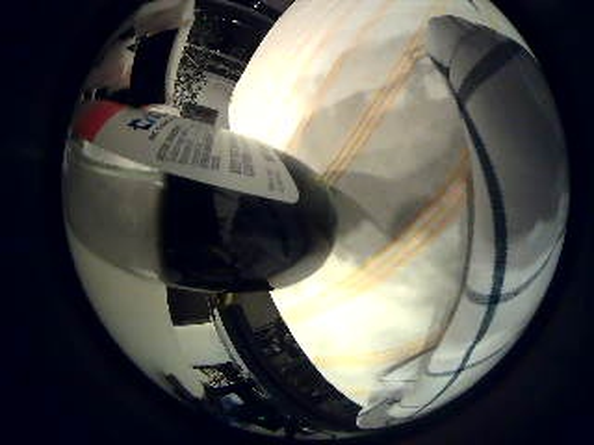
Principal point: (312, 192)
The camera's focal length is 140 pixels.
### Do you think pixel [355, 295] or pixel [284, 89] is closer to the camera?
pixel [355, 295]

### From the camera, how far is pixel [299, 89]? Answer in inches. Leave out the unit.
5.9

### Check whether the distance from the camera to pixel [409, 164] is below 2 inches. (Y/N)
N

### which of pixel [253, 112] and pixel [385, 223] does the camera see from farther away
pixel [253, 112]

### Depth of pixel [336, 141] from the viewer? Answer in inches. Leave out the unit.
3.9

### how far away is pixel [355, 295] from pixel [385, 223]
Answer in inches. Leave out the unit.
2.0

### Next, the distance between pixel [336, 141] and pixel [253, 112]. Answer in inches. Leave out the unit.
10.2

